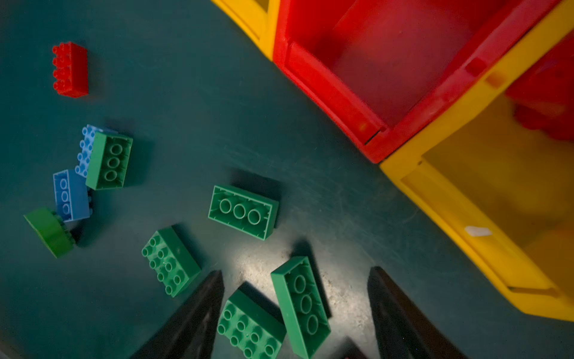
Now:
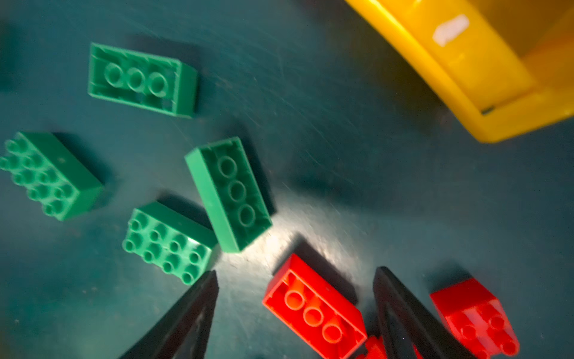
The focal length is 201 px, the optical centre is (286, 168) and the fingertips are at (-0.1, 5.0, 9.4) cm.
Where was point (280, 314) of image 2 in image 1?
out of view
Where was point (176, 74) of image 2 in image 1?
[267, 213]
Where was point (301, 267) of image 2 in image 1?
out of view
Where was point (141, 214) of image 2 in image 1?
[231, 305]
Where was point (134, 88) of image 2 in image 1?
[238, 217]
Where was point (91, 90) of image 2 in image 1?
[209, 214]
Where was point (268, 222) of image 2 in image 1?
[327, 329]
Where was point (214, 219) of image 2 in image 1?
[288, 326]
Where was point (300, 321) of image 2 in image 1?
out of view
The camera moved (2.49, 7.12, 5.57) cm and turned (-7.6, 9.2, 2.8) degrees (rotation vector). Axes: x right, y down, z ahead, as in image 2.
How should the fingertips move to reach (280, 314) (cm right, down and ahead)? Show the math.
In image 1: out of view, so can't triangulate
Estimated depth ≈ 13.7 cm
Right of the camera ≈ -0.4 cm
Down from the camera ≈ 9.3 cm
Offset = (right, down, depth) - fingertips = (-0.4, 9.3, 13.7) - (-0.1, 5.0, 9.4) = (-0.3, 4.3, 4.3) cm
Between the fingers? no
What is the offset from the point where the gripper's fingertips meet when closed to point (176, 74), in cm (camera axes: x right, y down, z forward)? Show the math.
In image 1: (267, 213)
Lens distortion: small, but non-square pixels can throw off triangulation
Estimated depth ≈ 13.3 cm
Right of the camera ≈ -7.3 cm
Down from the camera ≈ -5.8 cm
Offset = (right, down, depth) - fingertips = (-7.3, -5.8, 13.3) - (-0.1, 5.0, 9.4) = (-7.2, -10.8, 3.9) cm
Between the fingers? no
